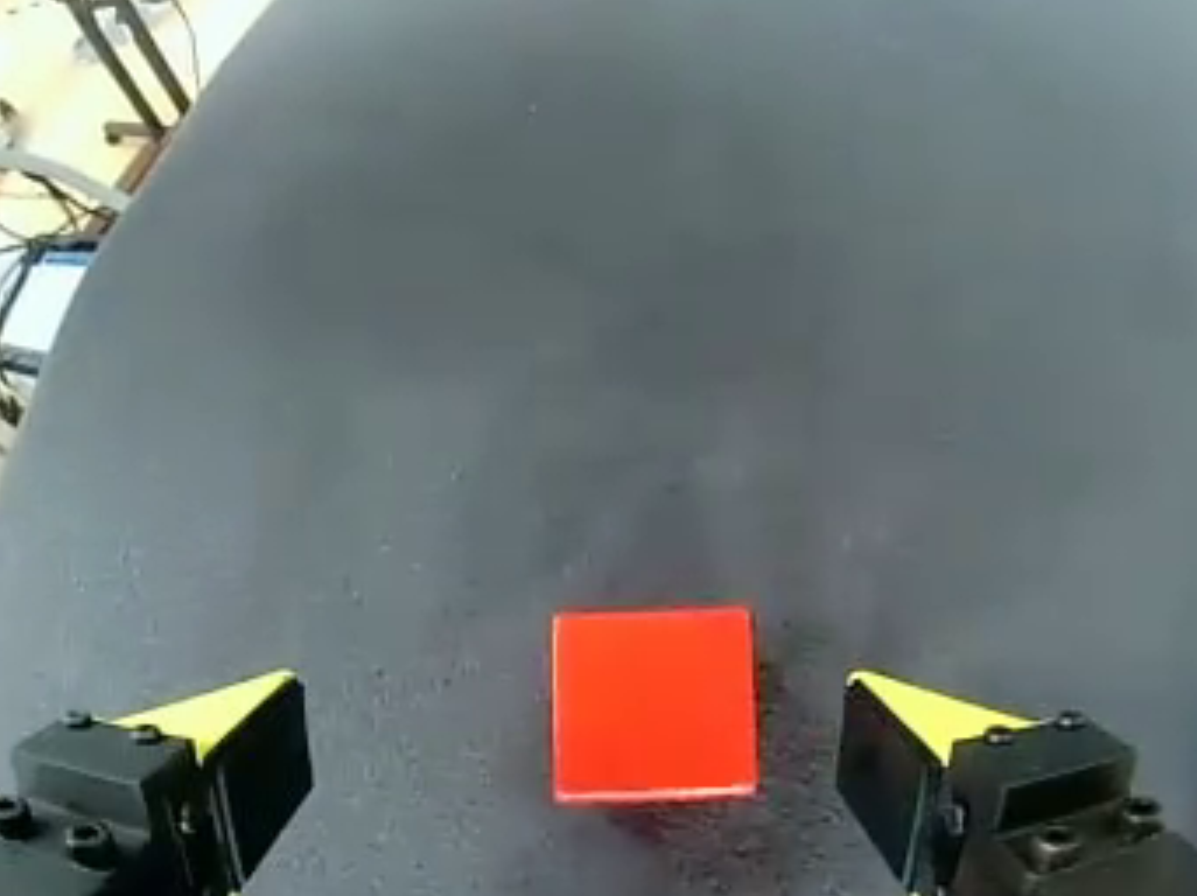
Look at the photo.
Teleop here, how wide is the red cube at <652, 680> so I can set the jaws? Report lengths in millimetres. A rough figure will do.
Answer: 30 mm
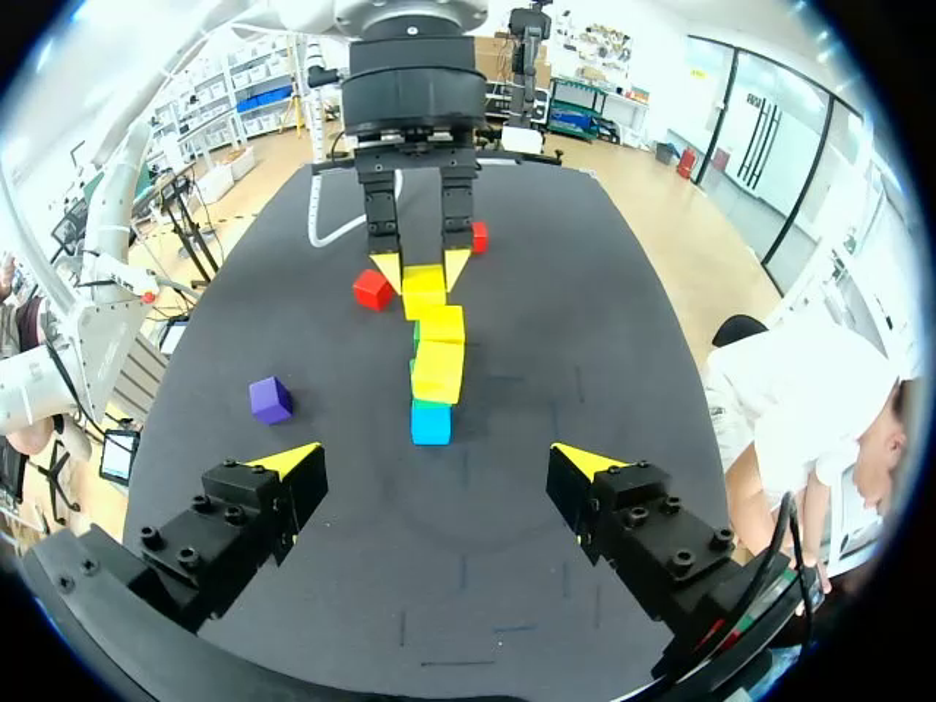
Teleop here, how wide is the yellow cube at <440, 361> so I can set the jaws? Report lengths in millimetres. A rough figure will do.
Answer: 31 mm
